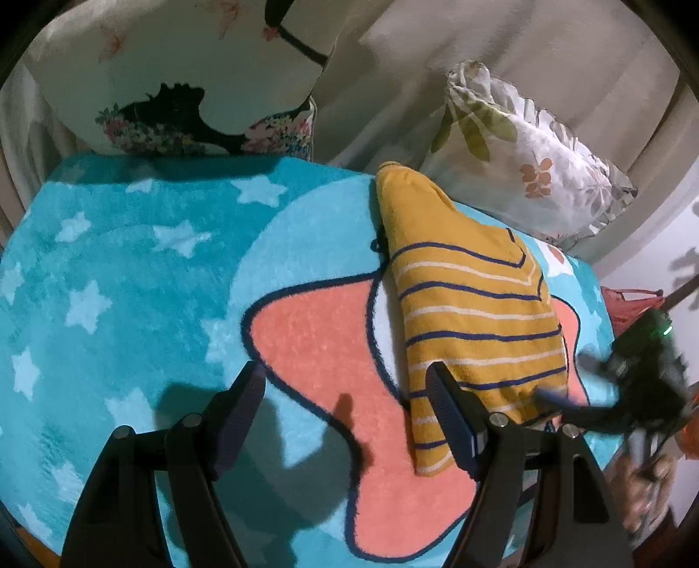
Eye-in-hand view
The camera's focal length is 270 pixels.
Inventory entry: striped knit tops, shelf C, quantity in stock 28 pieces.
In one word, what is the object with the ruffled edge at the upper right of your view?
Pillow
What's the depth to the surface at 398,504, in cm? A rough figure will do. Number only.
16
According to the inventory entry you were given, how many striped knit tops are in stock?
The entry lists 28 pieces in stock.
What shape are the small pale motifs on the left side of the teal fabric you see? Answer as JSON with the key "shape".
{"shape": "star"}
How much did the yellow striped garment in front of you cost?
I can't tell from the photo what the yellow striped garment cost.
